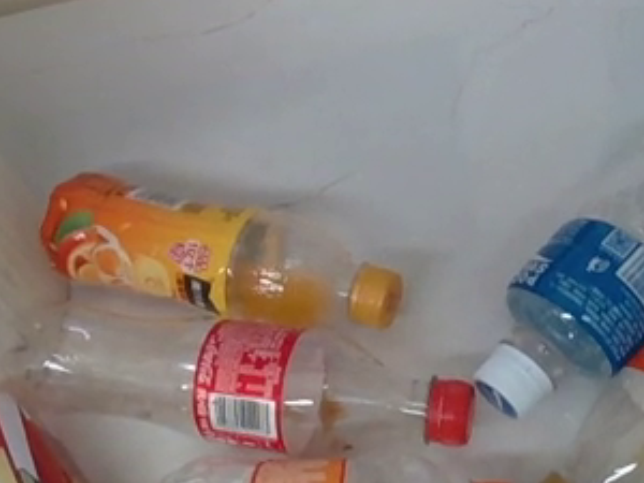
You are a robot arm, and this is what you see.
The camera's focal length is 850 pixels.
For my lab report, what is the width of the red label at (245, 357)? Answer in centimeters.
=> 4 centimeters
how long the orange-juice bottle at (245, 262) is? Answer in centimeters.
=> 21 centimeters
How wide is the white cap at (511, 381), so I know how far to open the claw? Answer in centimeters.
=> 3 centimeters
How wide must the gripper open to fit around the orange-label bottle at (110, 230)? Answer in centimeters.
=> 5 centimeters
Measure the width of the orange-juice bottle at (245, 262) from the image. Answer in centimeters.
=> 6 centimeters
